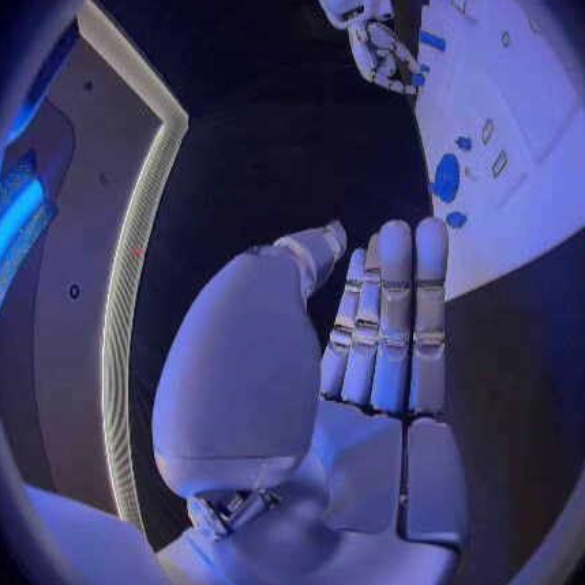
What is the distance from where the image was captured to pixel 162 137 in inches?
54.28

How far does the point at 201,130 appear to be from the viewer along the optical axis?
51.85 inches

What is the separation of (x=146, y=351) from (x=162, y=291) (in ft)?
1.275

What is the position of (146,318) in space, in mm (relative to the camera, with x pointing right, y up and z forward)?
(-1091, -155, 1127)

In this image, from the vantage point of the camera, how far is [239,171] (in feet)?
3.171

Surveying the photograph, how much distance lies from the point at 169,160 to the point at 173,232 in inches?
35.01

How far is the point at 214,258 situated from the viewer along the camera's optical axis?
91.7cm

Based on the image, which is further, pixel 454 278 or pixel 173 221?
pixel 173 221

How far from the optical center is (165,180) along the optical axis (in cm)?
140.8

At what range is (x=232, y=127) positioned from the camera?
3.608 feet

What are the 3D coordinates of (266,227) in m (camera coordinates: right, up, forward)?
(-0.121, 0.241, 0.822)

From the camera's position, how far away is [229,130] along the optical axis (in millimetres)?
1106

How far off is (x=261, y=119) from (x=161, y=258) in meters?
1.034

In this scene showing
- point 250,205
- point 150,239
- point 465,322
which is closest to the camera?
point 465,322

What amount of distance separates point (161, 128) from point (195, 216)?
127.0 centimetres

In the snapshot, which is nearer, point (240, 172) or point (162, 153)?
point (240, 172)

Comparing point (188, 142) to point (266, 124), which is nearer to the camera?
point (266, 124)

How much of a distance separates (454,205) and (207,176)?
52.04 inches

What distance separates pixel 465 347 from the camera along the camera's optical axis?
170 mm

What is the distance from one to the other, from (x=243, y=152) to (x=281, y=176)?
371mm

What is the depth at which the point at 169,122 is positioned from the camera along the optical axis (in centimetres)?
143.0

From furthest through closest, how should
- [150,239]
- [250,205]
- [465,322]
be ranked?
1. [150,239]
2. [250,205]
3. [465,322]

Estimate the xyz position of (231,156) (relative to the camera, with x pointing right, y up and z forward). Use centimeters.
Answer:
(-40.4, 69.8, 102.7)
